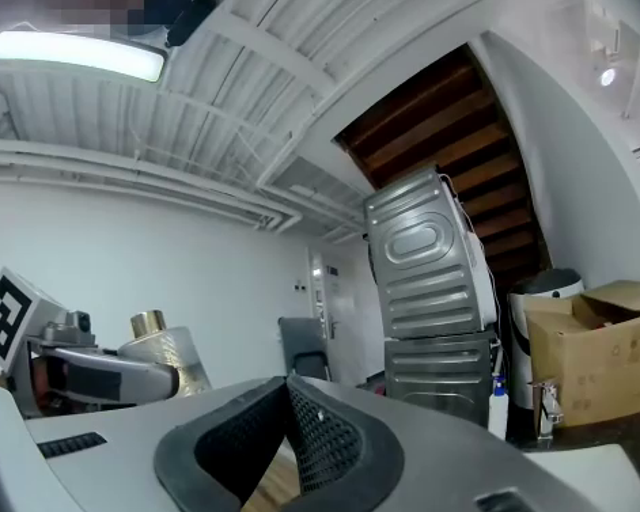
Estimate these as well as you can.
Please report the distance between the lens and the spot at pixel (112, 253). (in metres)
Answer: 1.212 metres, roughly.
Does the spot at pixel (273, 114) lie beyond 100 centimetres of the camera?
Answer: yes
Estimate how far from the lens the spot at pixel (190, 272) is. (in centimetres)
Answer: 168.5 centimetres or so.
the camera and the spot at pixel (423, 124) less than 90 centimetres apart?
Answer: no
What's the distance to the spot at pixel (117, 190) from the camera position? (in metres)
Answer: Around 1.291 metres.
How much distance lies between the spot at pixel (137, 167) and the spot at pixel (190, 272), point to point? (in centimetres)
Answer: They're about 104.6 centimetres apart.
